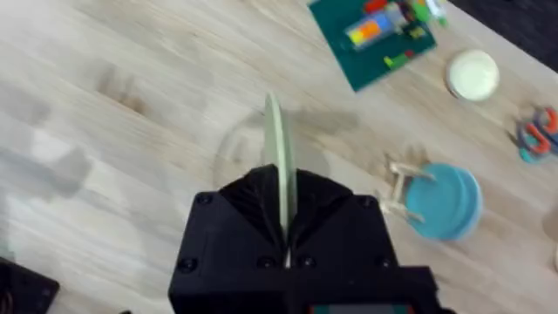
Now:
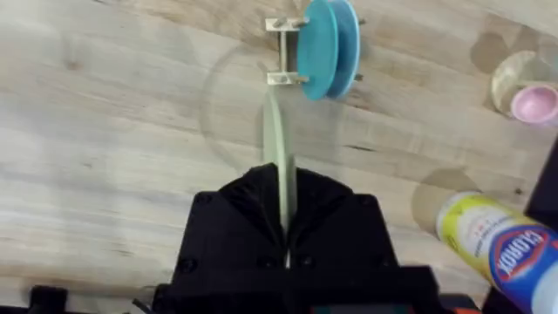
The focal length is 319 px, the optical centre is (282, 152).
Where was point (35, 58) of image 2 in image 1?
[214, 150]
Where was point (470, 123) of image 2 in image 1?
[534, 278]
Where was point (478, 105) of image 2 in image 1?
[542, 264]
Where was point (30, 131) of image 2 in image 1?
[188, 202]
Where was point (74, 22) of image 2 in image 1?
[252, 131]
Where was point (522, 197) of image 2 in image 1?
out of view
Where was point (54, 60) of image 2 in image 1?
[227, 154]
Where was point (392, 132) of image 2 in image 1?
[468, 270]
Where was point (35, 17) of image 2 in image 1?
[226, 122]
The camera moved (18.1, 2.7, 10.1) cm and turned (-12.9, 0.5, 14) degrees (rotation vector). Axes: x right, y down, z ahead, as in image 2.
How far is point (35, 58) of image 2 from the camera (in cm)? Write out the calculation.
In image 1: (214, 150)
Lens distortion: small
With the camera's turn undone = (214, 150) rotated by (12.9, -0.5, -14) degrees = (202, 95)
Parallax in x = 202 - 35 = 167 px
Pixels from centre = 202 - 282 = -80 px
Depth = (focal length * move right - pixels from centre * move ahead) / parallax = (319 * 18.1 - (-80) * 10.1) / 167 = (5773.9 - (-808)) / 167 = 6581.9 / 167 = 39.4 cm
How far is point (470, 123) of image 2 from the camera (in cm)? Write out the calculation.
In image 1: (534, 278)
Lens distortion: small
With the camera's turn undone = (534, 278) rotated by (12.9, -0.5, -14) degrees = (533, 141)
Parallax in x = 533 - 470 = 63 px
Pixels from centre = 533 - 282 = 251 px
Depth = (focal length * move right - pixels from centre * move ahead) / parallax = (319 * 18.1 - 251 * 10.1) / 63 = (5773.9 - 2535.1) / 63 = 3238.8 / 63 = 51.4 cm
